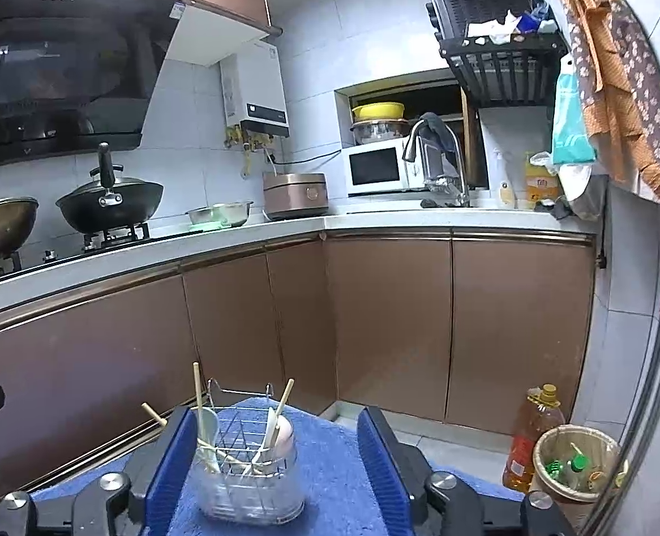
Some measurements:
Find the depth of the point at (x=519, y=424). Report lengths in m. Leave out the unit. 0.852
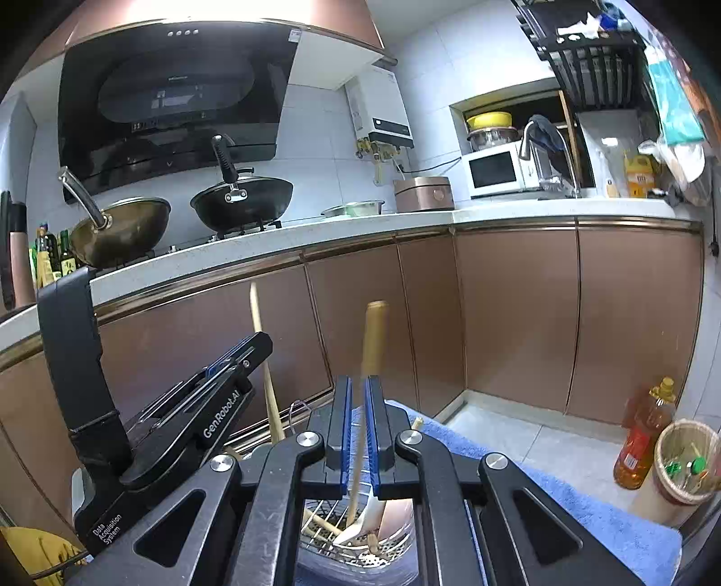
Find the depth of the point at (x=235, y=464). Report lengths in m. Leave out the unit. 0.065
